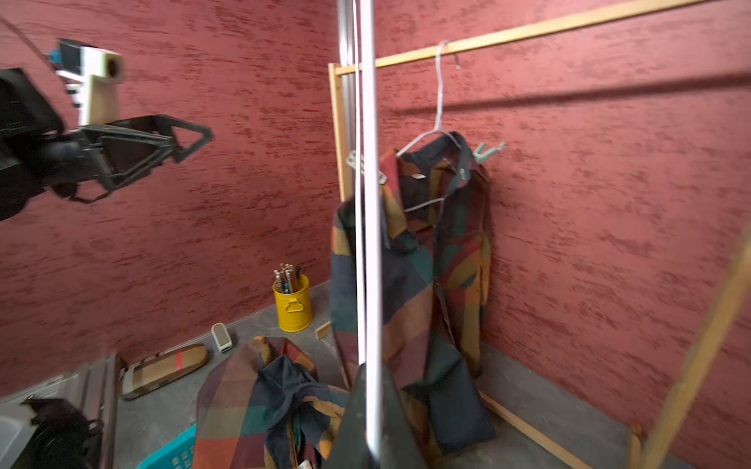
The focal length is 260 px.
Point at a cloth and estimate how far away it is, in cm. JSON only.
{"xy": [270, 416], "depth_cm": 36.5}
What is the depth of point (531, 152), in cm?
49.9
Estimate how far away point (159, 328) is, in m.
0.696
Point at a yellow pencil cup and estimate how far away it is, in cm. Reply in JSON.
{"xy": [293, 305], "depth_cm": 67.8}
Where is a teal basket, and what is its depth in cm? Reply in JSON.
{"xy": [173, 448], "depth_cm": 36.5}
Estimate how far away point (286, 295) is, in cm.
66.4
